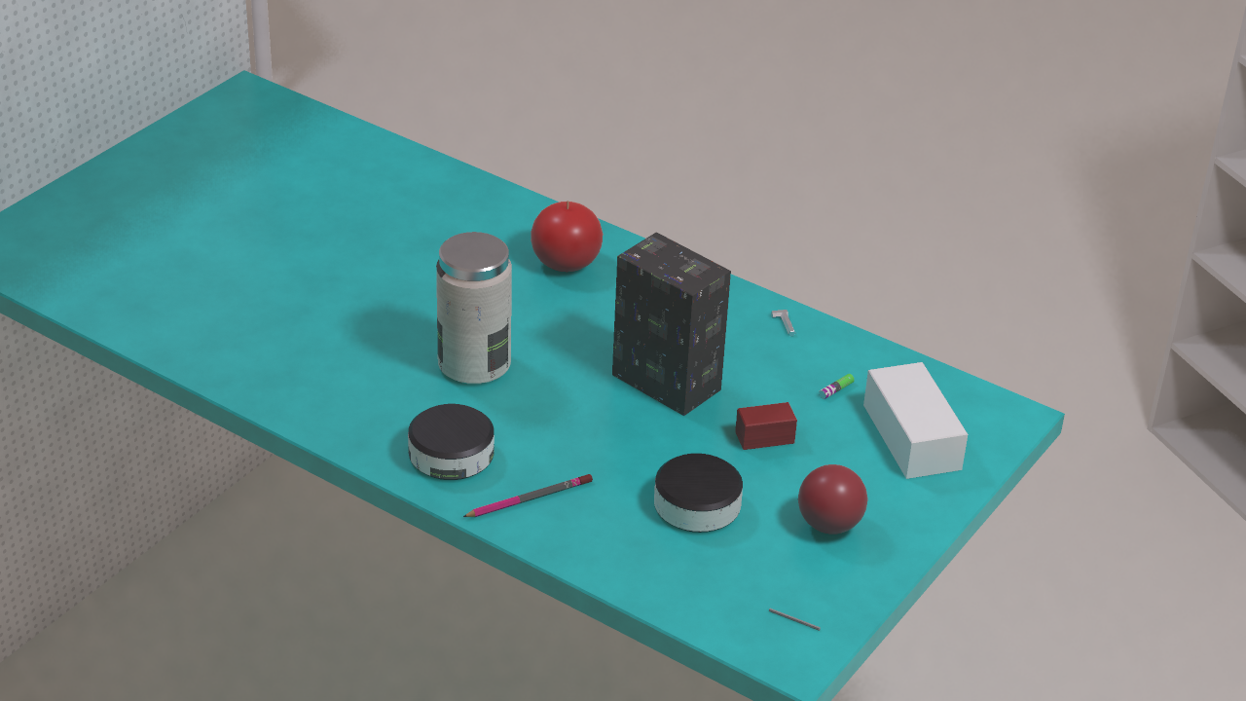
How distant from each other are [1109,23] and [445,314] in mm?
2410

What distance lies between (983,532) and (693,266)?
104.1 cm

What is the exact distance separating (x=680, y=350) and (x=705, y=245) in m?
1.424

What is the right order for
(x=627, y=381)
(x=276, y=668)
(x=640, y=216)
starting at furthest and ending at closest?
(x=640, y=216), (x=276, y=668), (x=627, y=381)

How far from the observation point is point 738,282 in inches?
96.98

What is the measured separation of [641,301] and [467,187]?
1.439ft

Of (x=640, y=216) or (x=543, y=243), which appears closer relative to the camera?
(x=543, y=243)

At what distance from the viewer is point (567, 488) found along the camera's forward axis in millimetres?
2169

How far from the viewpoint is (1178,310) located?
10.363 feet

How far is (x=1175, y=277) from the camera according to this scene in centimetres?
361.6

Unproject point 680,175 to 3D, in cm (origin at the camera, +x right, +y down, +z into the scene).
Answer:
(10.0, -30.1, 380.6)

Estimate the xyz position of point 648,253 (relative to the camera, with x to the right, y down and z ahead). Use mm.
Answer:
(26, -98, 2232)

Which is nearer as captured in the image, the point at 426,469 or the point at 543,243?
the point at 426,469

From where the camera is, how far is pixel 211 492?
10.108ft

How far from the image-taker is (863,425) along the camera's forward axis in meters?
2.270

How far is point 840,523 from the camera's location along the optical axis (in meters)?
2.100

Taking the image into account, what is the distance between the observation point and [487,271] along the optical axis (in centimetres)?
221.4
